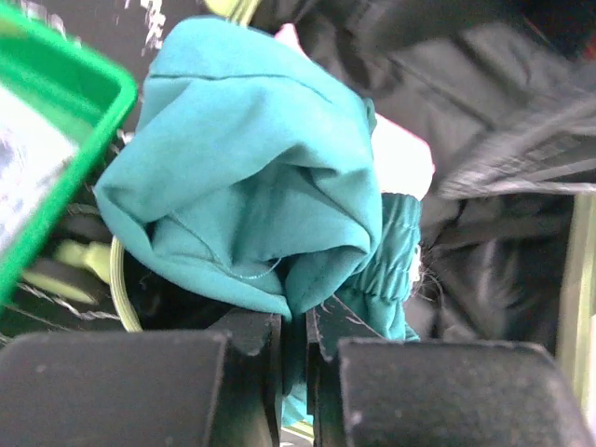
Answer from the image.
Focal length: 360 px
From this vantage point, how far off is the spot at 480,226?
The camera is 42.3 cm from the spot at 480,226.

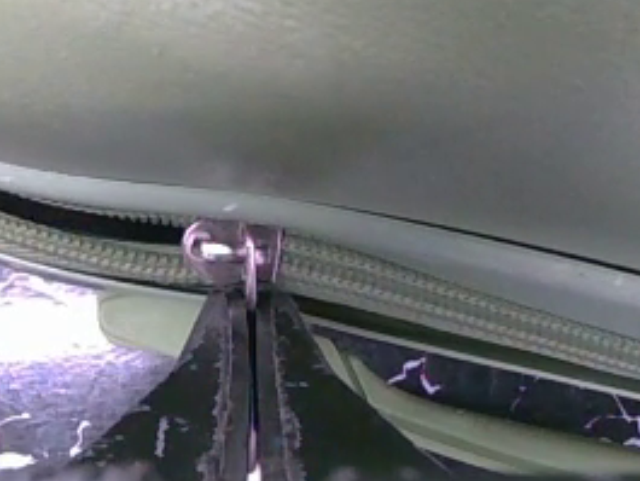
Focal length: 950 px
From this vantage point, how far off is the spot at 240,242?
The camera is 13.3 cm from the spot at 240,242.

